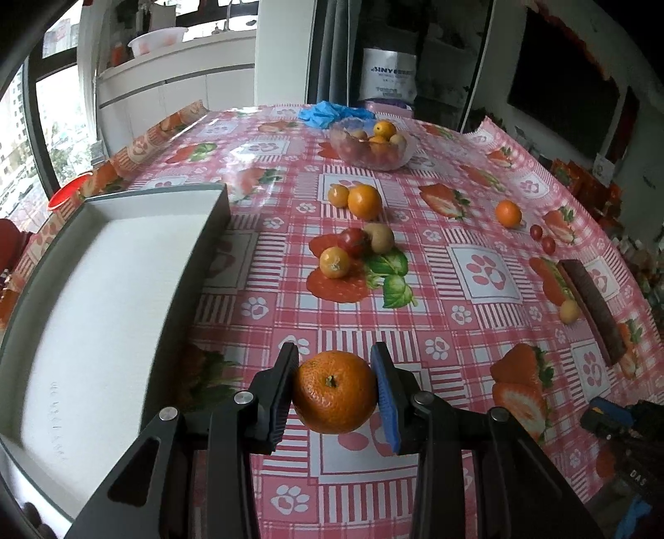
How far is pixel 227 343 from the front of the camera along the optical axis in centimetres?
15.1

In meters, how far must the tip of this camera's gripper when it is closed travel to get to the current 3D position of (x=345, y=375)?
0.04

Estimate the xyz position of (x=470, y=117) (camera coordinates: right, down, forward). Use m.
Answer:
(1.063, -1.307, 1.487)

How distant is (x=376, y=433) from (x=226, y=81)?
1.54 m

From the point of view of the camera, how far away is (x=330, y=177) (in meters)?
0.29

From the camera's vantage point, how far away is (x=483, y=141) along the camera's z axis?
0.51 metres

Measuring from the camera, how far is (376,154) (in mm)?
285

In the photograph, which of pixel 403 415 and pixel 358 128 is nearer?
pixel 403 415

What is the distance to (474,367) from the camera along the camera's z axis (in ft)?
0.51

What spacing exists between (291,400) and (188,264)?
0.11 meters

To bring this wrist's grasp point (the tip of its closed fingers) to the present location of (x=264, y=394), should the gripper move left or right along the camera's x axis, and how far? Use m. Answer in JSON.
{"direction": "left", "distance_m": 0.024}

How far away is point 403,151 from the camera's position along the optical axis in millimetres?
295

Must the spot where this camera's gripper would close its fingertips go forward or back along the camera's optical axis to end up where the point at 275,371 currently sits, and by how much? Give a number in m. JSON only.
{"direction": "back", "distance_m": 0.038}

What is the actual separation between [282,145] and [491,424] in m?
0.41

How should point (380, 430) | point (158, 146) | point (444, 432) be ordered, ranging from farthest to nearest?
1. point (158, 146)
2. point (380, 430)
3. point (444, 432)

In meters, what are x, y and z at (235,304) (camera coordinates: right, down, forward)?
(-0.069, 0.015, 0.170)

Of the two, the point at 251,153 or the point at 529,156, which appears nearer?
the point at 251,153

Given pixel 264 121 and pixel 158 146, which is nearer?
pixel 158 146

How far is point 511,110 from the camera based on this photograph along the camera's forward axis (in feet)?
4.59

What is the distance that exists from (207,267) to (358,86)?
1333 mm

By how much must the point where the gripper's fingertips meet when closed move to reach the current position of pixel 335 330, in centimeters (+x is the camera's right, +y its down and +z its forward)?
(0.1, -0.4, 3.6)

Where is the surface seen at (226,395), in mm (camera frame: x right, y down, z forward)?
(-63, 65, 130)

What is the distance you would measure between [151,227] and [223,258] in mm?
103

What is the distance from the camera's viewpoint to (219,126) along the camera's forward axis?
16.67 inches

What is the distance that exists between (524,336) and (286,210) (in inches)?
9.92

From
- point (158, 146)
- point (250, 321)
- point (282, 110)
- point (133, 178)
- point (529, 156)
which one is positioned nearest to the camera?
point (250, 321)

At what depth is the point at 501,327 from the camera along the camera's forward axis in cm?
17.8
